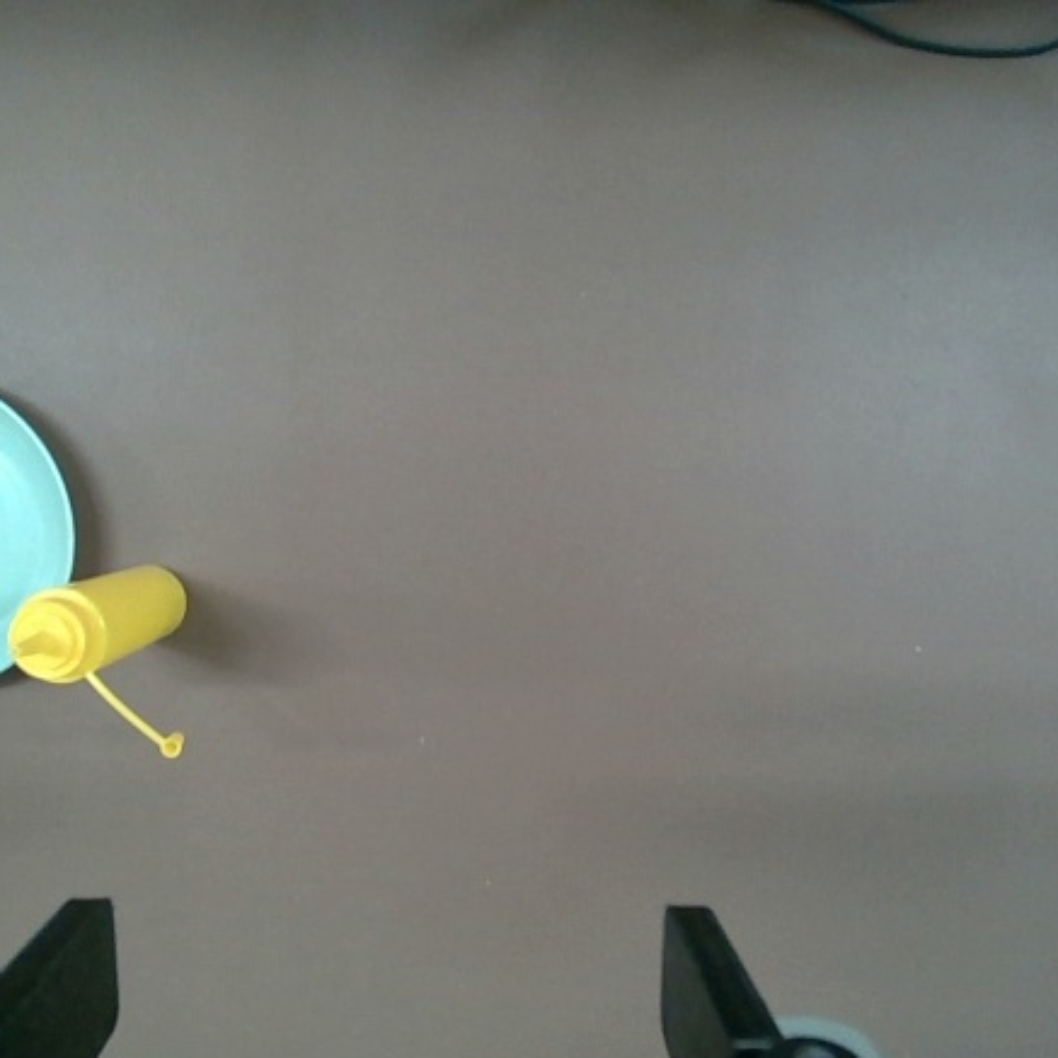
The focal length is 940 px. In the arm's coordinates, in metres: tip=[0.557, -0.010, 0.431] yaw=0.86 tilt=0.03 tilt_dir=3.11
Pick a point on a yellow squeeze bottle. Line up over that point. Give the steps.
Yellow squeeze bottle: pixel (78, 628)
Where the gripper would land: (447, 615)
Error right in the picture ≈ -0.173 m
Error up in the picture ≈ 0.014 m
Picture right, in the arm's axes = (cos(yaw), sin(yaw)) = (cos(0.86), sin(0.86)) = (0.652, 0.758)
Picture up, in the arm's axes = (-sin(yaw), cos(yaw)) = (-0.758, 0.652)
Move = error right × picture right + error up × picture up = -0.173 × (0.652, 0.758) + 0.014 × (-0.758, 0.652) = (-0.123, -0.122) m
Goal = tip + move = (0.557, -0.010) + (-0.123, -0.122) = (0.434, -0.132) m
Distance to move = √((-0.123)² + (-0.122)²) = 0.173 m
Lined up before the move (within 0.02 m)? 0.173 ≥ 0.02, so no
